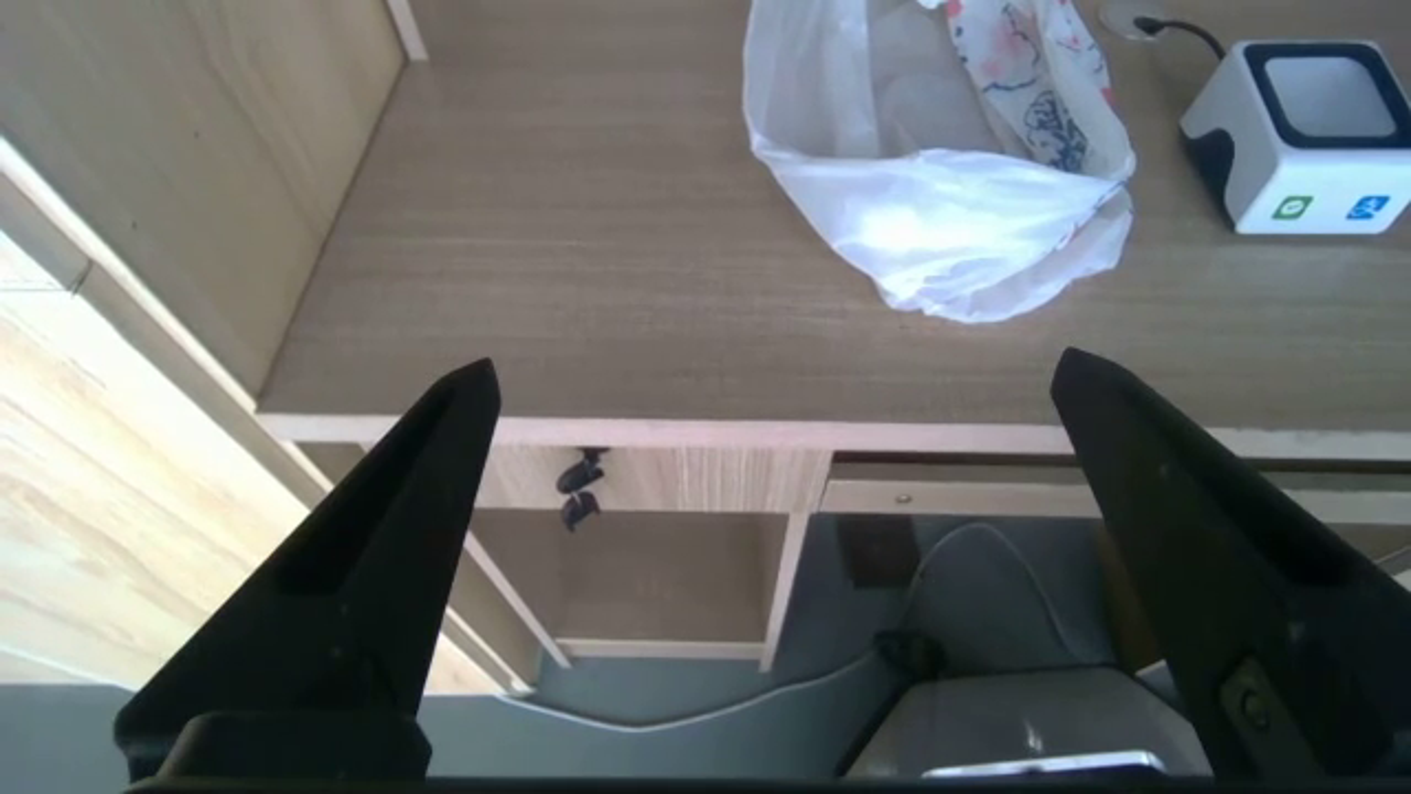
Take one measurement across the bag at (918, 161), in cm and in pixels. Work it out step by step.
True size ≈ 20.4 cm
Endpoints: (761, 161), (1134, 161)
Size in the image = 1134 - 761 = 373 px
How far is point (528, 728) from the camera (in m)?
0.95
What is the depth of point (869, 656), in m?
1.00
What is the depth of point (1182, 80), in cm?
55.4
